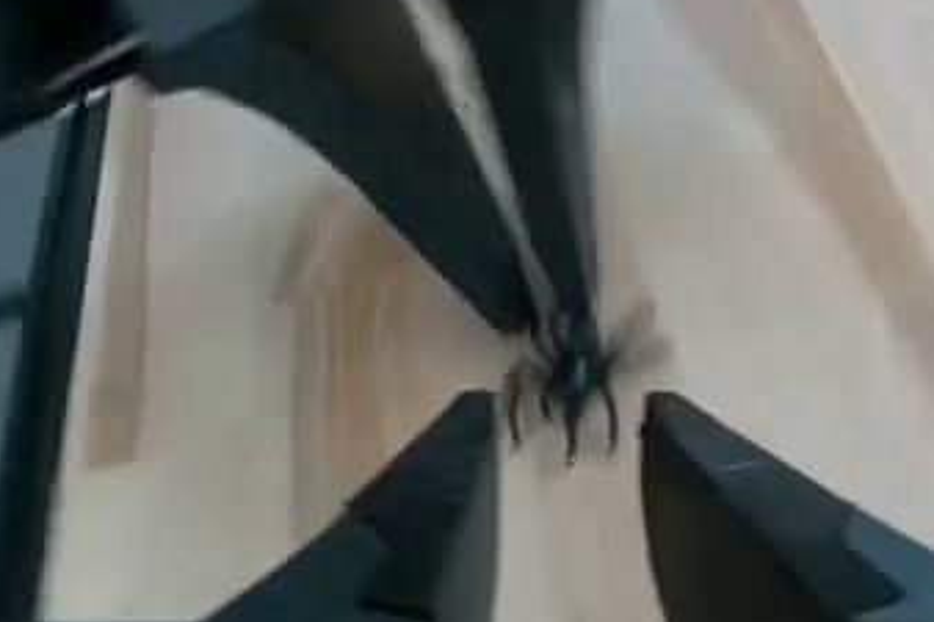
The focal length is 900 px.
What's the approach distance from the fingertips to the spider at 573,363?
Approx. 2.1in.
